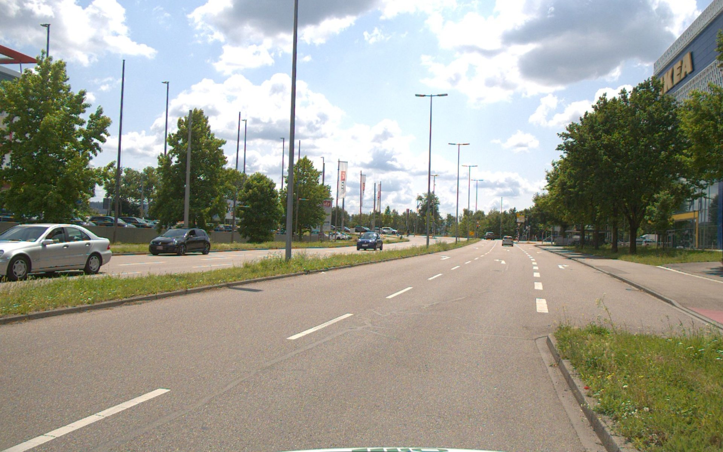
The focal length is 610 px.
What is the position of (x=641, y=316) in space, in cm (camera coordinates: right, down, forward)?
(590, 192, 1310)

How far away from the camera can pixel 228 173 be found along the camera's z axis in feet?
165

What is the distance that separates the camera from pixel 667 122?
5201cm

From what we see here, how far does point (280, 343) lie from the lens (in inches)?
319

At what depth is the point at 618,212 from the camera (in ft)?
214

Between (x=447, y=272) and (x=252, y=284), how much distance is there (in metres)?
10.3

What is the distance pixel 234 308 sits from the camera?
11.1m

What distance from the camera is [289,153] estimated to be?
2010 cm

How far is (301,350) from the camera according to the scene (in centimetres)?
773

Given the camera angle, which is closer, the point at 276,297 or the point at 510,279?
the point at 276,297

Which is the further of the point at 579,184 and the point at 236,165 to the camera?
the point at 579,184

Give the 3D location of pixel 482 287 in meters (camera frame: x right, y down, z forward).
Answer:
(3.41, 1.83, 18.02)

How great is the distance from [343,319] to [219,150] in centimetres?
4242

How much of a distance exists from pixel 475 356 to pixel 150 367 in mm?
3966

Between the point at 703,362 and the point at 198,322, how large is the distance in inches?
271

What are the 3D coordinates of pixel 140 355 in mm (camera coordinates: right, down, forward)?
(-2578, 1438, 6914)

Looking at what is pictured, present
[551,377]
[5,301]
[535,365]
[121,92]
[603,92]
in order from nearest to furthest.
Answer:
[551,377] → [535,365] → [5,301] → [121,92] → [603,92]

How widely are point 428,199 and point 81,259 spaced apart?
114 feet

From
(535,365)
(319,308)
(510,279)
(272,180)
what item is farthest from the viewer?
(272,180)

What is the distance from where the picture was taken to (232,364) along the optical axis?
680 centimetres

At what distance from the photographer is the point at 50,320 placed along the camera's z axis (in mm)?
8757

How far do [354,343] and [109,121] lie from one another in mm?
31178

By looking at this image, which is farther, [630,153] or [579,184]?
[579,184]
